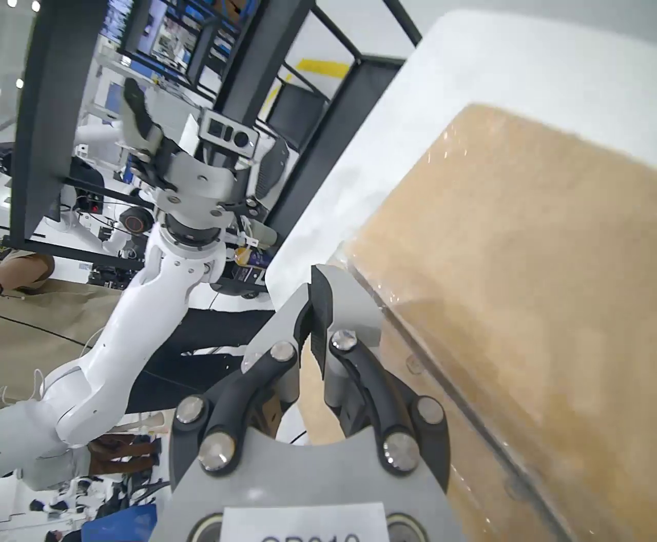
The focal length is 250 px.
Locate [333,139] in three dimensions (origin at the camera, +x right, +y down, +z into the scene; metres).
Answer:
(0.049, -0.462, 0.866)

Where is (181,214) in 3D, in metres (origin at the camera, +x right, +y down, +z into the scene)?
(-0.138, -0.056, 0.246)

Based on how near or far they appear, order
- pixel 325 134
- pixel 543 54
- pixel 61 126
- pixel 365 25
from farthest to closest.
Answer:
pixel 365 25, pixel 325 134, pixel 61 126, pixel 543 54

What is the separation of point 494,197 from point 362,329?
10.7cm

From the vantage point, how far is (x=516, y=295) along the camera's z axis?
11.6cm

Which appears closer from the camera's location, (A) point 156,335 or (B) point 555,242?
(B) point 555,242

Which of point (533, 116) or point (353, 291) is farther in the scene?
point (533, 116)

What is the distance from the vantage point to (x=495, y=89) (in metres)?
0.289

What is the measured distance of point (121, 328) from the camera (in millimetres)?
333

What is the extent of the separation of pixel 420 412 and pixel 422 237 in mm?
111

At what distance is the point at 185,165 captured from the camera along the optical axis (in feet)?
0.726

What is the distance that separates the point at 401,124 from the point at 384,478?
452 millimetres

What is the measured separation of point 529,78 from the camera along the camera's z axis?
0.856 feet

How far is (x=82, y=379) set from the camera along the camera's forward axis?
0.349m

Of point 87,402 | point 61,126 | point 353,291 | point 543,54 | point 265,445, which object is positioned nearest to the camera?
point 265,445

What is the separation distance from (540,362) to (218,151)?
35.4 centimetres

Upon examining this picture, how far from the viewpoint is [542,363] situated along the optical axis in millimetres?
106

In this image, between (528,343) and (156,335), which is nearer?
(528,343)

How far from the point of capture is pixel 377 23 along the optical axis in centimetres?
137.8

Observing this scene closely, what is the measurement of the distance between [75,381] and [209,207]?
34.8cm

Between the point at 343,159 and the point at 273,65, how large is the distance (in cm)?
22.8

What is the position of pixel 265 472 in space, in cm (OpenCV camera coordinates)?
(-1.2, 4.6, 5.6)

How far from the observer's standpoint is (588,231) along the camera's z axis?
0.101 metres
